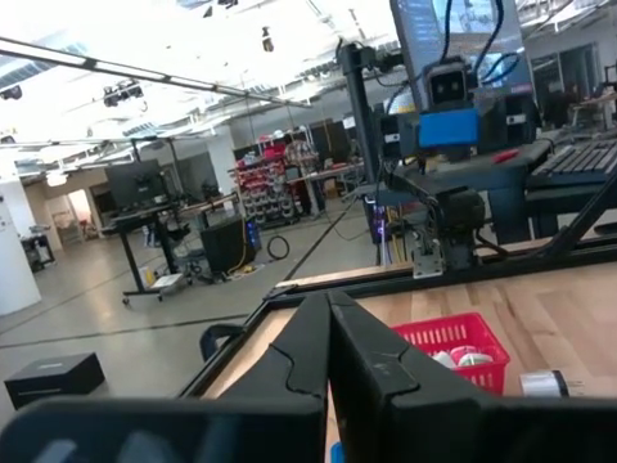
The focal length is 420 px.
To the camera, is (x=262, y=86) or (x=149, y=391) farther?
(x=262, y=86)

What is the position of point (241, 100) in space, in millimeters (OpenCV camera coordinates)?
(-884, -1692, 5383)

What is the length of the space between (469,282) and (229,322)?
2666 mm

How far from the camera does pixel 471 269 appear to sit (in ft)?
2.337

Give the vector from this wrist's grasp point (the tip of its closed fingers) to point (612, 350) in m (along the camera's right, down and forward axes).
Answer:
(0.309, 0.103, 0.331)

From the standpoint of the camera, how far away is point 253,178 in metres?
5.417

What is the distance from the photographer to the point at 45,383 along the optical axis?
2518mm

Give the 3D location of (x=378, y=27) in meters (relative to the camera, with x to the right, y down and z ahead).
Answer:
(0.828, -2.430, 5.013)

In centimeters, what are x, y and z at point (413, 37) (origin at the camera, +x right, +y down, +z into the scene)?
(24.3, -45.1, 98.3)

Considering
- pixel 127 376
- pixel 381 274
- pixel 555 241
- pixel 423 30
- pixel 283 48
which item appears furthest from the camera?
pixel 283 48

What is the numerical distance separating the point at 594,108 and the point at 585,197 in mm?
4690

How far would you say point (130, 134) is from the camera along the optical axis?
5.316 meters

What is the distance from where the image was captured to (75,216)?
558.3cm

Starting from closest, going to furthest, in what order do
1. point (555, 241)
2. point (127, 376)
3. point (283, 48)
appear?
point (555, 241) → point (127, 376) → point (283, 48)

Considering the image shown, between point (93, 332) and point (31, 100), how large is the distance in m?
3.133

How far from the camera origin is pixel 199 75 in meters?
5.047

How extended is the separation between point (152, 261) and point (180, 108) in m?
1.995

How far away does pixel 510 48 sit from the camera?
4.320 feet

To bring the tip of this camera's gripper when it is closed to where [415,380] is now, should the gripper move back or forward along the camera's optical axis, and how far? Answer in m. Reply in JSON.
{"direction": "back", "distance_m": 0.047}

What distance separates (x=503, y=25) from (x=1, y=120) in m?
5.503

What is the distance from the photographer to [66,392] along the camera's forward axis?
8.179 feet

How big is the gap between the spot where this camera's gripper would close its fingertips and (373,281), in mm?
705

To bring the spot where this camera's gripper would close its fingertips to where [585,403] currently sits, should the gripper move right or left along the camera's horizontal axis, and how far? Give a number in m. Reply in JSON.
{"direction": "right", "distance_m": 0.019}

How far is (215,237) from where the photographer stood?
4339 millimetres

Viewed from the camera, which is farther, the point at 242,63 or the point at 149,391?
the point at 242,63

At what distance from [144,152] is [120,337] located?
9.398 ft
